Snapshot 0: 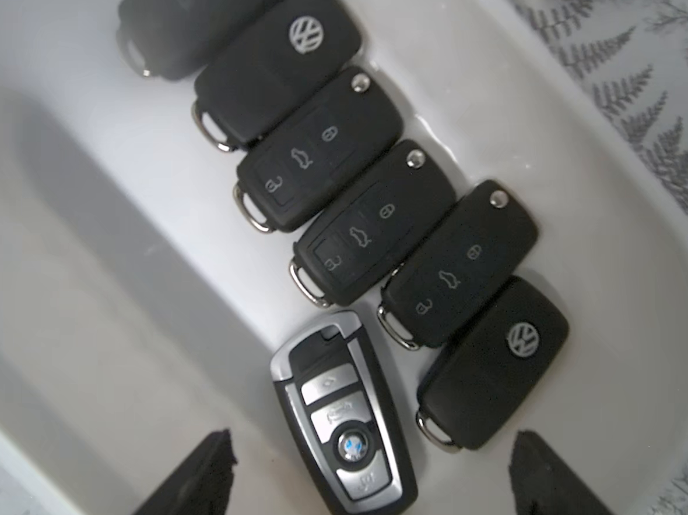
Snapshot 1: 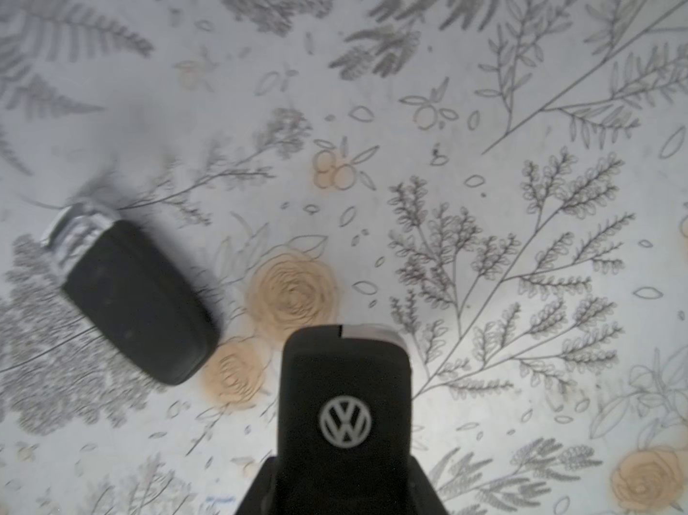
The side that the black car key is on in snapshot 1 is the left.
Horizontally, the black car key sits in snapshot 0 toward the right.
